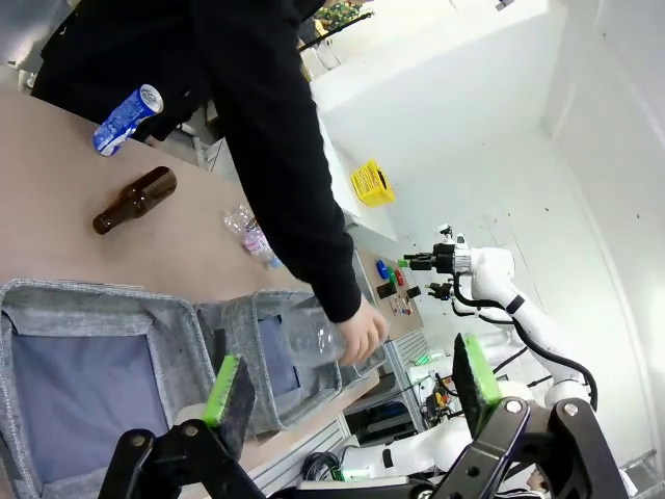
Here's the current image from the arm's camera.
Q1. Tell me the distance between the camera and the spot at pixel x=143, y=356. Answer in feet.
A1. 1.5 ft

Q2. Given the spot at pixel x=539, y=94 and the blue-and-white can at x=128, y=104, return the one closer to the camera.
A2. The blue-and-white can at x=128, y=104

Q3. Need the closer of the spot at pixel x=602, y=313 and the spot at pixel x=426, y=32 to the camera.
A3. The spot at pixel x=426, y=32

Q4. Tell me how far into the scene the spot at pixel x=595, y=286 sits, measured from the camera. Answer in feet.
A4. 8.7 ft

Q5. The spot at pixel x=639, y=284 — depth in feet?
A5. 7.6 ft

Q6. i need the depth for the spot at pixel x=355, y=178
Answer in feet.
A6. 8.2 ft

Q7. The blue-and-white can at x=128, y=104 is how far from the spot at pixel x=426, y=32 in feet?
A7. 6.6 ft

